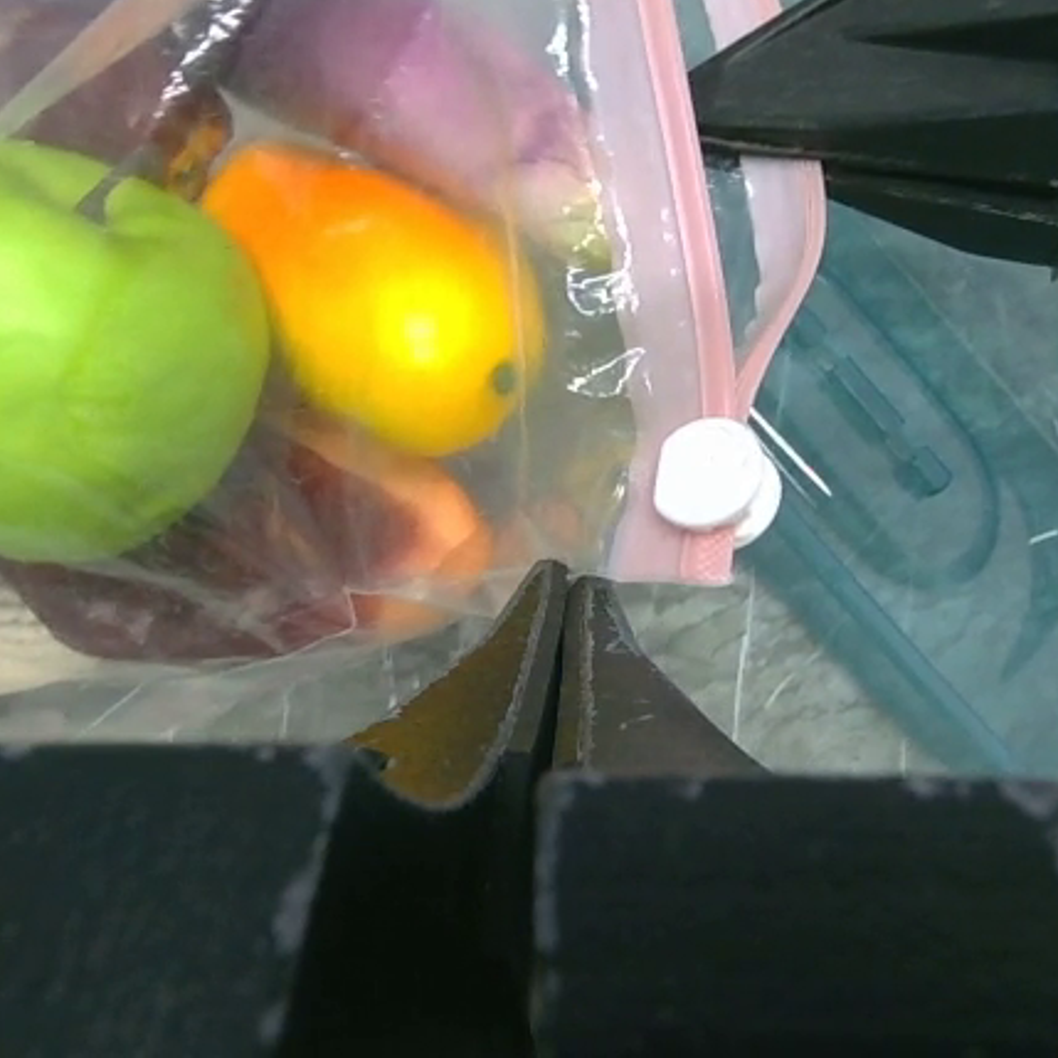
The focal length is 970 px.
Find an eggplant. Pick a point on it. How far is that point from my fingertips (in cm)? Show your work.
Where the fingertips would meet: at (574, 587), depth ≈ 14.9 cm
Eggplant: at (499, 156), depth ≈ 19.0 cm
Forward = object depth - fingertip depth = 19.0 - 14.9 = 4.1 cm
Right of the fingertips ≈ -1.6 cm
Down from the fingertips ≈ -8.0 cm
Total distance = √(forward² + right² + down²) = √(4.1² + (-1.6)² + (-8.0)²) = 9.1 cm
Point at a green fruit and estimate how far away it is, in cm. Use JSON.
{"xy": [43, 368], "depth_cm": 15.3}
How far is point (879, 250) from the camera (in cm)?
47.0
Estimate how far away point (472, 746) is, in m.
0.080
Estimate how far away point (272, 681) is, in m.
0.299
